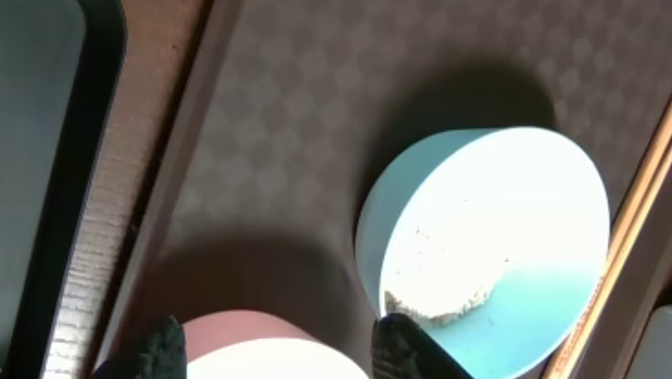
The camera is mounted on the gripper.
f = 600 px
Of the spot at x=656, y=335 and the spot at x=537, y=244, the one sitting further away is the spot at x=656, y=335.
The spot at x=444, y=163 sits 25.0 centimetres from the camera.
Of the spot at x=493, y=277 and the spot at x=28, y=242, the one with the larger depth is the spot at x=493, y=277.
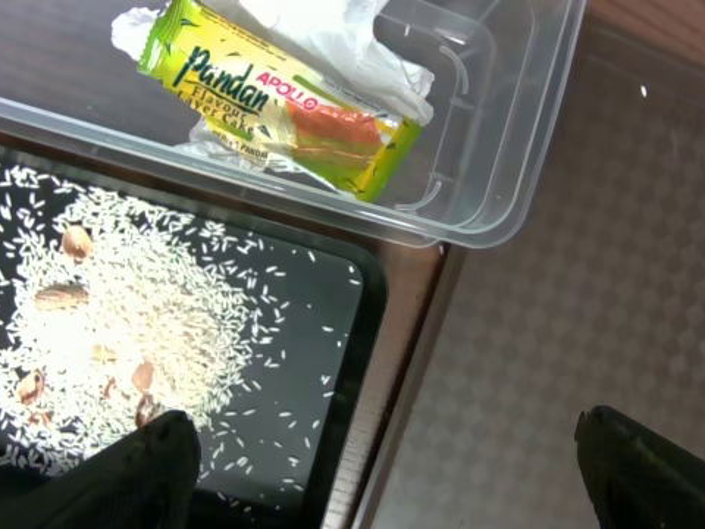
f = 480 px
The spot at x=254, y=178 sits 24.2 centimetres from the camera.
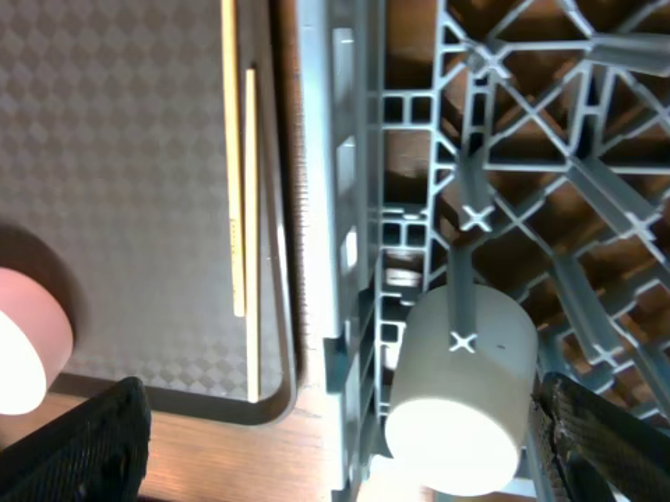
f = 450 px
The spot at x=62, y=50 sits 26.4 centimetres from the camera.
